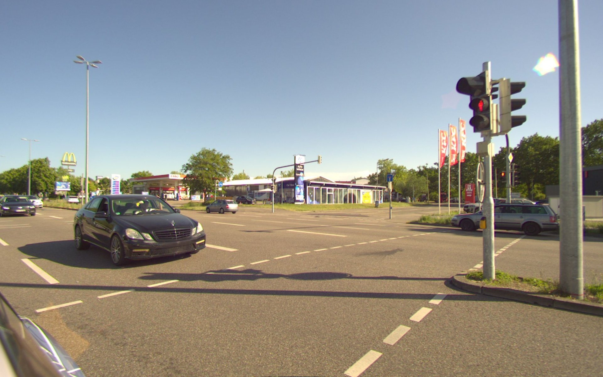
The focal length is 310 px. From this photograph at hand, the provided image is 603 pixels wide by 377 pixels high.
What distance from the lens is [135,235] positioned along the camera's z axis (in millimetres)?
7204

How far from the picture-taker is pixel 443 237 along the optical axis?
12.4m

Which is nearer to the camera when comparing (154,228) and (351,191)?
(154,228)

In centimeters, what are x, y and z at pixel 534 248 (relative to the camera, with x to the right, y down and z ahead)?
(729, 183, 960)

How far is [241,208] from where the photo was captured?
30.0 meters

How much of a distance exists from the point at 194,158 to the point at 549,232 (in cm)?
4335

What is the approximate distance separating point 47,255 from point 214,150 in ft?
130

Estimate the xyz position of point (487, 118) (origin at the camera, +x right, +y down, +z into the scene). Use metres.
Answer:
(3.01, -1.06, 4.93)

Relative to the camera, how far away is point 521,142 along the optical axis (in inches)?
2825

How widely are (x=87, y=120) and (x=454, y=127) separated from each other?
36.8 m

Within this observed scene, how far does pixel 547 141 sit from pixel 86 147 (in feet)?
264

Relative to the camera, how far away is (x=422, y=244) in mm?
9907

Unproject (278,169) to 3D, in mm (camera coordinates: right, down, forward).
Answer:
(-2235, -2063, 37414)

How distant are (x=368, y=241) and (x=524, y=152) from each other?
74657 millimetres

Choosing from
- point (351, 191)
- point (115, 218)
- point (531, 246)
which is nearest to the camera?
point (115, 218)

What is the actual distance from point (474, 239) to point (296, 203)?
3745 centimetres

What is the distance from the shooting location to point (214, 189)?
46997mm

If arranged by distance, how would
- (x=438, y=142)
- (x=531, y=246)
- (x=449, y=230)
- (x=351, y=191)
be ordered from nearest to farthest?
(x=531, y=246) → (x=449, y=230) → (x=438, y=142) → (x=351, y=191)

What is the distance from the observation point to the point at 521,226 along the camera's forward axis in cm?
1472

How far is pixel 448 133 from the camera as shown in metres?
31.5

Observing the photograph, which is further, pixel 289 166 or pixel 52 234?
pixel 289 166

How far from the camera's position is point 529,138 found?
6965cm

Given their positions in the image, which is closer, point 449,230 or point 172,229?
point 172,229
